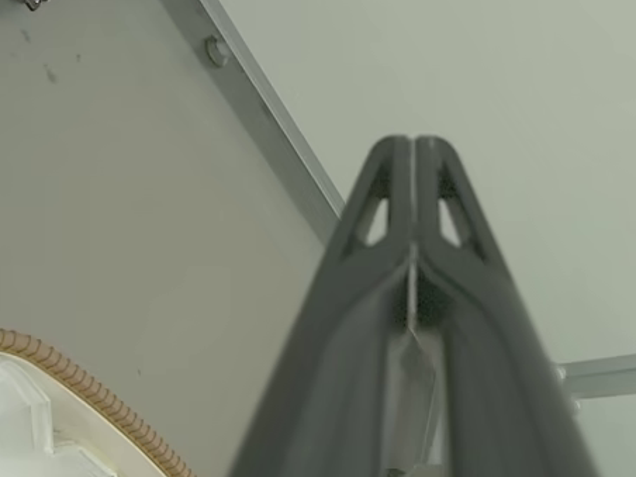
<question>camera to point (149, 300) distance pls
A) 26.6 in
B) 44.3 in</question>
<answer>A) 26.6 in</answer>
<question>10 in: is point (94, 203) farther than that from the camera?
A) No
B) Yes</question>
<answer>B) Yes</answer>
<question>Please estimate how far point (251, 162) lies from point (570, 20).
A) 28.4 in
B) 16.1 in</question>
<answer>B) 16.1 in</answer>
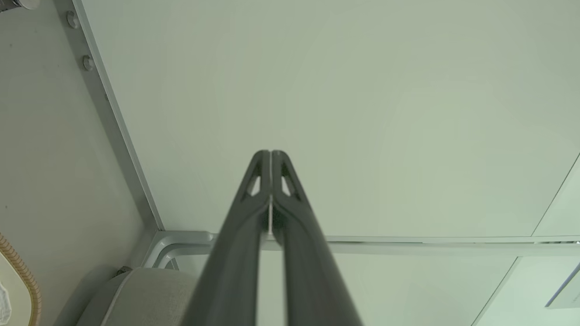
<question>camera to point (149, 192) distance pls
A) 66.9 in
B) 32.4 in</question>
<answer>B) 32.4 in</answer>
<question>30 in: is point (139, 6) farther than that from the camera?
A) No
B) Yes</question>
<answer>A) No</answer>
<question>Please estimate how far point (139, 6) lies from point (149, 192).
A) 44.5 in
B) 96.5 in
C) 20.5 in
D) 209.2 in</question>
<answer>C) 20.5 in</answer>
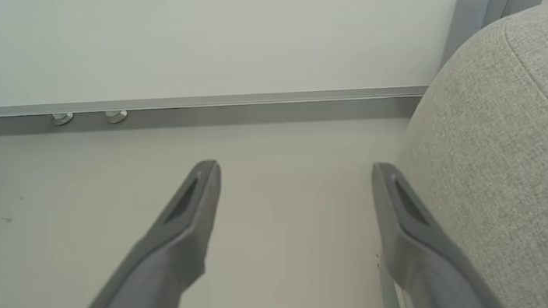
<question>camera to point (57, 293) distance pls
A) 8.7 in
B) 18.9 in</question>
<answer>B) 18.9 in</answer>
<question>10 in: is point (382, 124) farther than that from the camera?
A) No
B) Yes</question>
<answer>B) Yes</answer>
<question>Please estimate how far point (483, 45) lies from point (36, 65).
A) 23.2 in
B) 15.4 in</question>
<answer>A) 23.2 in</answer>
